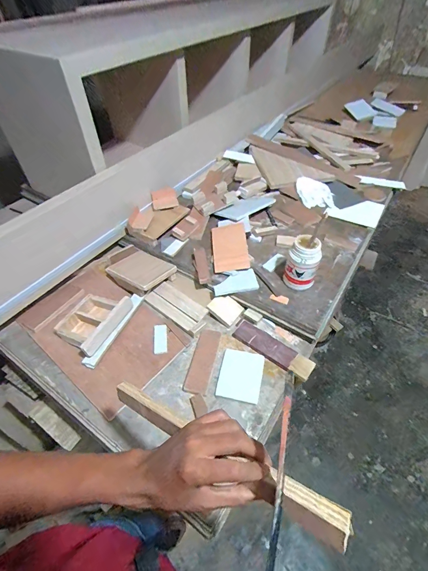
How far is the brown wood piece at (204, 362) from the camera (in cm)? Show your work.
Endpoints: (212, 330), (192, 394)
Actual size ≈ 16.1 cm
Size in the image = √((212 − 192)² + (394 − 330)²) = 67 px
Focal length ≈ 300 px
Distance = focal length × actual size ÷ size in the image = 300 × 16.1 ÷ 67 = 72.1 cm
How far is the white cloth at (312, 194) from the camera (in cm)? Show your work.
Endpoints: (296, 192), (332, 192)
Actual size ≈ 12.8 cm
Size in the image = 332 − 296 = 36 px
Distance = focal length × actual size ÷ size in the image = 300 × 12.8 ÷ 36 = 106.7 cm
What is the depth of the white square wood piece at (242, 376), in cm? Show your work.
Endpoints: (244, 351), (235, 400)
Actual size ≈ 11.4 cm
Size in the image = √((244 − 235)² + (400 − 351)²) = 50 px
Distance = focal length × actual size ÷ size in the image = 300 × 11.4 ÷ 50 = 68.4 cm
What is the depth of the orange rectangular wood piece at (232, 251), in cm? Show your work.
Endpoints: (226, 225), (233, 271)
Actual size ≈ 13.8 cm
Size in the image = √((233 − 226)² + (271 − 225)²) = 47 px
Distance = focal length × actual size ÷ size in the image = 300 × 13.8 ÷ 47 = 88.1 cm
